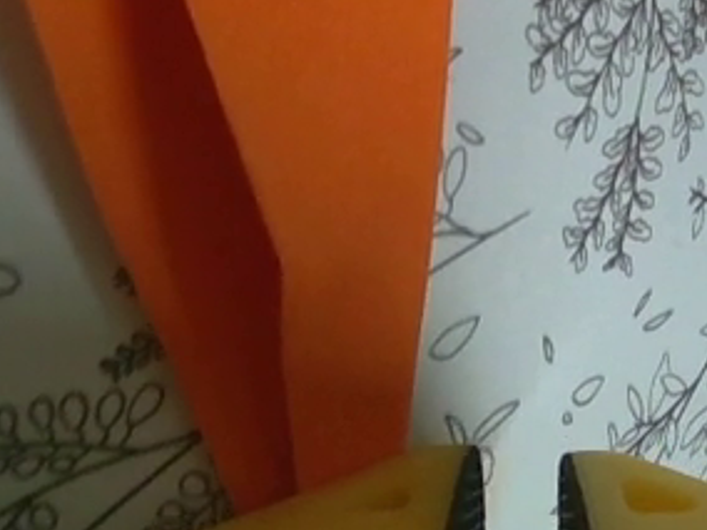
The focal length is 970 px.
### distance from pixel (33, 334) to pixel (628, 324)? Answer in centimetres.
~6.9cm

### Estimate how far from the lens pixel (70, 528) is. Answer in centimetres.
~7.8cm

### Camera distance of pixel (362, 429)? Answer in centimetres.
~8.9cm

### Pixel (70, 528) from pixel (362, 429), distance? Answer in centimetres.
~2.5cm

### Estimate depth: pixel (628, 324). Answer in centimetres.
~11.4cm

